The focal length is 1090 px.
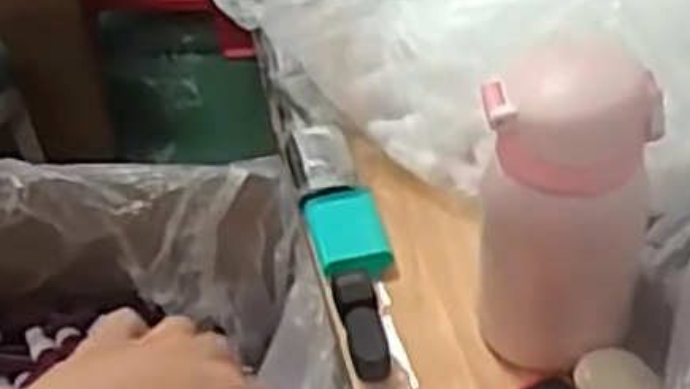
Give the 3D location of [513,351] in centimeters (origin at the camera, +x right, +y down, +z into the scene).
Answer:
(8.8, 8.3, 57.8)

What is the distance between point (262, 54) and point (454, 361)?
0.956 feet

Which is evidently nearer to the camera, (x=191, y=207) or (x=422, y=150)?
(x=422, y=150)

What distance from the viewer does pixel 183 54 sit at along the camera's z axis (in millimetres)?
2100

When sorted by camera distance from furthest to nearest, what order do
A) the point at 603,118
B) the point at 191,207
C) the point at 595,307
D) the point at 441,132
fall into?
the point at 191,207
the point at 441,132
the point at 595,307
the point at 603,118

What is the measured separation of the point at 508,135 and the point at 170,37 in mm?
1658

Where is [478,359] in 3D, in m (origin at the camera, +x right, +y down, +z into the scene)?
(0.071, 0.088, 0.585)

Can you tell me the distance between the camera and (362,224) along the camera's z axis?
0.681 meters

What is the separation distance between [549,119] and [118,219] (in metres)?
0.465

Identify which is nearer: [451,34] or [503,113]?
[503,113]

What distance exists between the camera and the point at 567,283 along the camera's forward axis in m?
0.539

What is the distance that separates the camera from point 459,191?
0.667 metres

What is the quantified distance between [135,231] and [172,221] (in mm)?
30

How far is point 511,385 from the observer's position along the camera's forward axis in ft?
1.873

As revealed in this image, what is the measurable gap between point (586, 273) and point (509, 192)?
0.174ft

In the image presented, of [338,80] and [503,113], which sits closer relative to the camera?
[503,113]

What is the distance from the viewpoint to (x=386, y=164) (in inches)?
27.64

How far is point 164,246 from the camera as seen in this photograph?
0.879 m

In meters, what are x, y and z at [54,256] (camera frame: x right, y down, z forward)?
(-0.251, 0.054, 0.940)

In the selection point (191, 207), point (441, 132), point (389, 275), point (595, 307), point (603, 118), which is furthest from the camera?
point (191, 207)

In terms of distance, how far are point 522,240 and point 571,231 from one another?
3.0 centimetres

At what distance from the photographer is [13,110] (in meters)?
1.326

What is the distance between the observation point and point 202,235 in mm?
860
